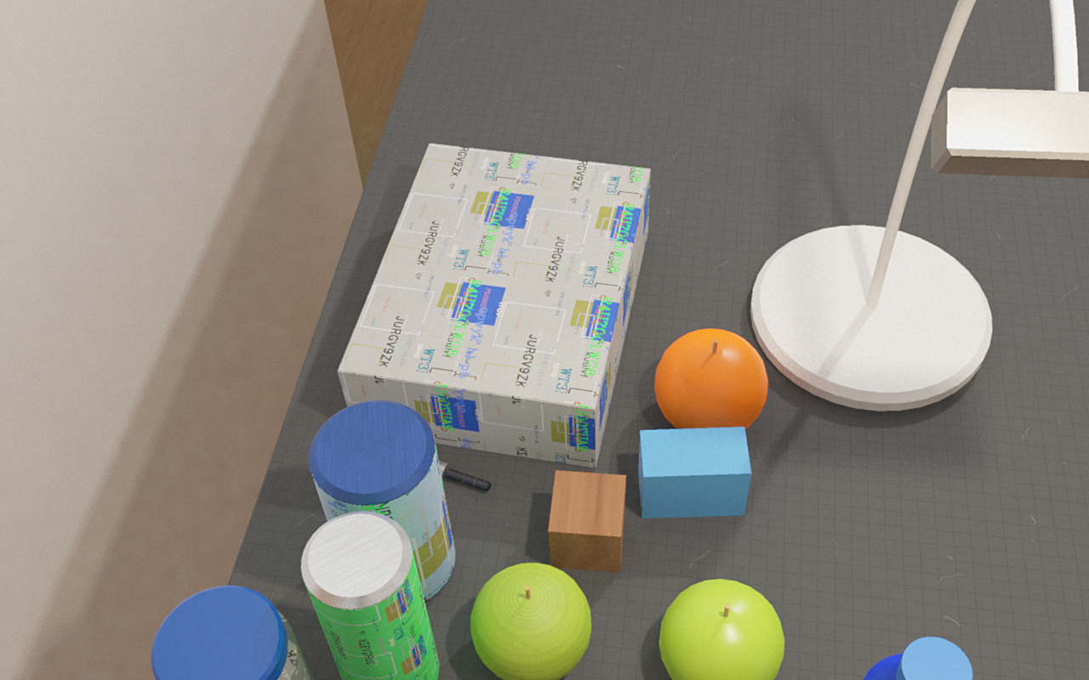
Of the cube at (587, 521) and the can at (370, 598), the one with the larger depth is the cube.
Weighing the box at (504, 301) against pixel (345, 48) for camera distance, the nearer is the box at (504, 301).
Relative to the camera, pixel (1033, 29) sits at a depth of 1.036 m.
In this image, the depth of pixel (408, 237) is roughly 0.817 m.
